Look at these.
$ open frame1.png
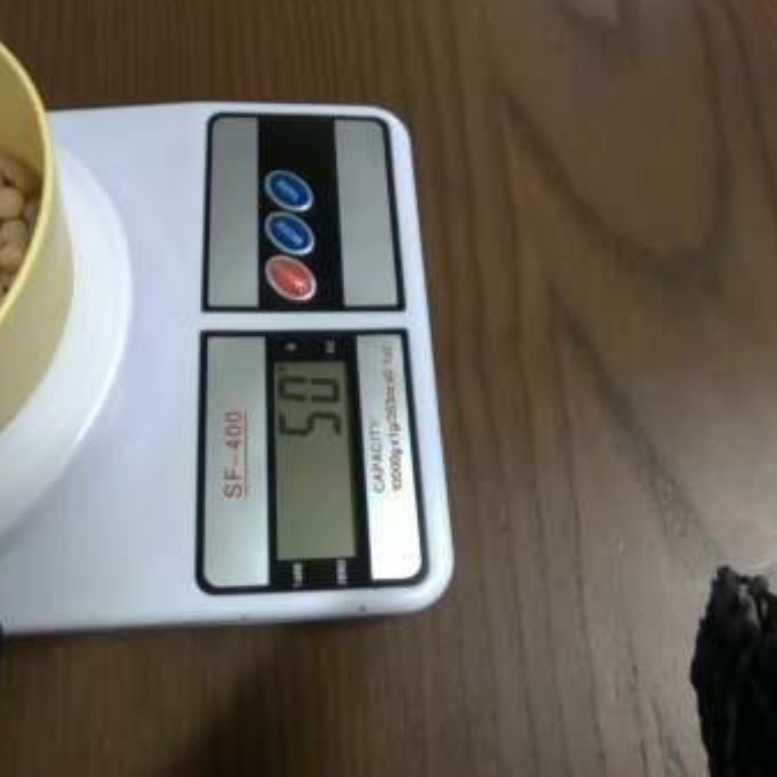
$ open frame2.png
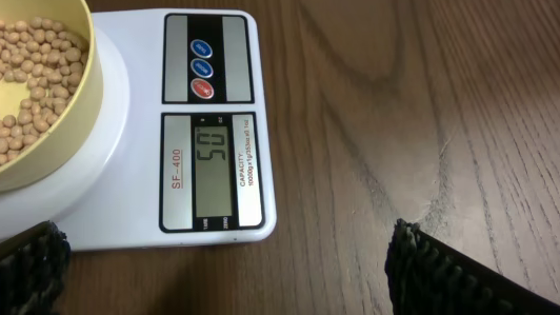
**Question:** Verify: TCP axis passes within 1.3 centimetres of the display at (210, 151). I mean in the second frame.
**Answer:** No.

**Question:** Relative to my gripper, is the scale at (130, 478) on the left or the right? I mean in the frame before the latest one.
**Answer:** Left.

